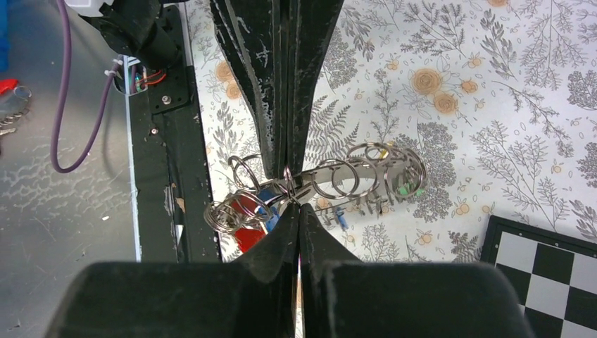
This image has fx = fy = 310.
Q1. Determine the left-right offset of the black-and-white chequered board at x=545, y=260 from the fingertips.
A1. 0.268 m to the right

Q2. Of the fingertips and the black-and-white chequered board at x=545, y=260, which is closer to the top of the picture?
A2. the fingertips

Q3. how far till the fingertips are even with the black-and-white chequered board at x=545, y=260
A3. 0.055 m

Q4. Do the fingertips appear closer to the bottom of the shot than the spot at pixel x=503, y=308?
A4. no

